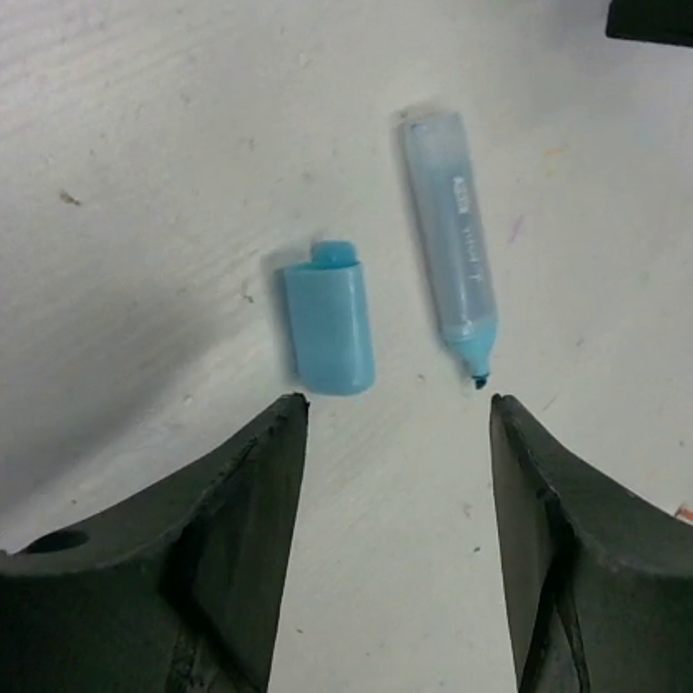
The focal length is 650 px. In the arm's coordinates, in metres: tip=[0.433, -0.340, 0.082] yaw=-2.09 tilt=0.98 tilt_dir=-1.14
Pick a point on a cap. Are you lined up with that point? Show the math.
Cap: pixel (329, 324)
Spot straight below the gripper: (275, 363)
Error right in the picture: about 0.009 m
Error up in the picture: about 0.012 m
Picture right, in the arm's axes = (cos(yaw), sin(yaw)) = (cos(-2.09), sin(-2.09)) = (-0.496, -0.868)
Picture up, in the arm's axes = (-sin(yaw), cos(yaw)) = (0.868, -0.496)
Move = error right * picture right + error up * picture up = 0.009 * (-0.496, -0.868) + 0.012 * (0.868, -0.496) = (0.006, -0.014) m
Target = tip + move = (0.433, -0.340) + (0.006, -0.014) = (0.439, -0.354) m
Distance to move = sqrt(0.006^2 + (-0.014)^2) = 0.015 m
Lined up (within 0.02 m)? 0.015 < 0.02, so yes
